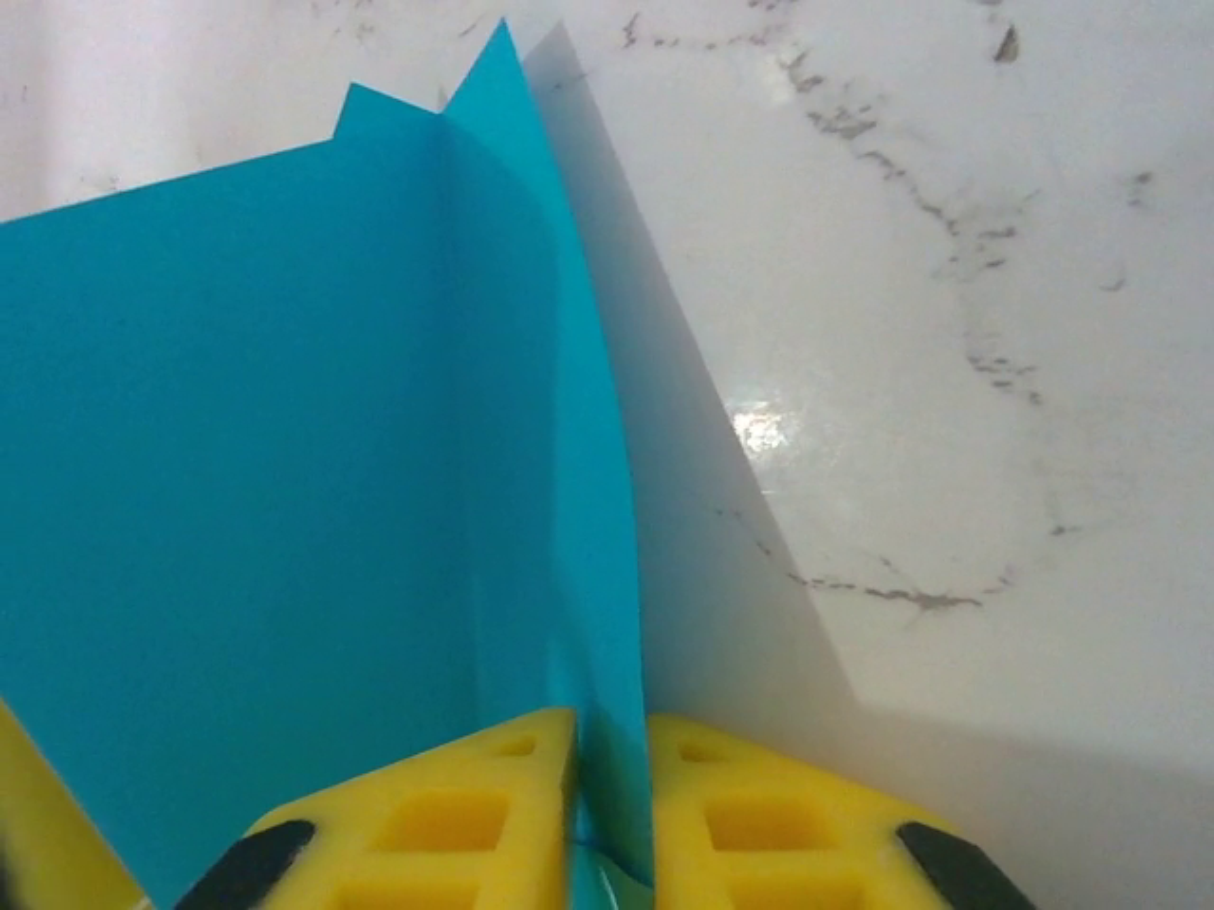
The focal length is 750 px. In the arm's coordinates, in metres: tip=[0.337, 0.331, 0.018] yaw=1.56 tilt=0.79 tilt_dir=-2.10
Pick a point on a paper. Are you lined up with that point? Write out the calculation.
Paper: at (317, 539)
Going straight down, the gripper lands at: (611, 749)
Gap right in the image ≈ -0.032 m
Gap up in the image ≈ 0.026 m
Image right, in the arm's axes = (cos(yaw), sin(yaw)) = (cos(1.56), sin(1.56)) = (0.011, 1.000)
Image up, in the arm's axes = (-sin(yaw), cos(yaw)) = (-1.000, 0.011)
Move = gap right × image right + gap up × image up = -0.032 × (0.011, 1.000) + 0.026 × (-1.000, 0.011) = (-0.026, -0.032) m
Goal = tip + move = (0.337, 0.331) + (-0.026, -0.032) = (0.311, 0.299) m
Length of the move = √((-0.026)² + (-0.032)²) = 0.041 m
Lined up (within 0.02 m)? 0.041 ≥ 0.02, so no
